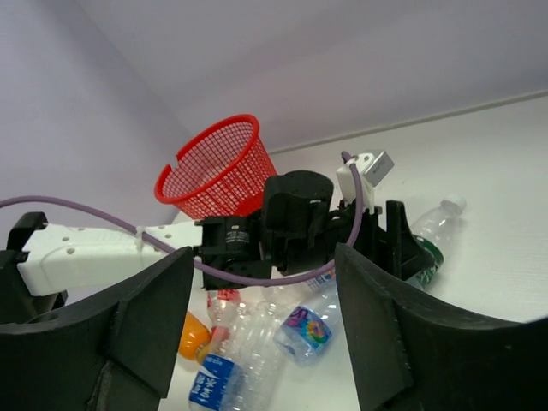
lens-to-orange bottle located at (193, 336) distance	22.7 inches
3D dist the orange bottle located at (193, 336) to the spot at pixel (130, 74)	29.8 inches
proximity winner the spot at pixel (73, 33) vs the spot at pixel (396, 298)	The spot at pixel (396, 298)
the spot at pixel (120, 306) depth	3.2 inches
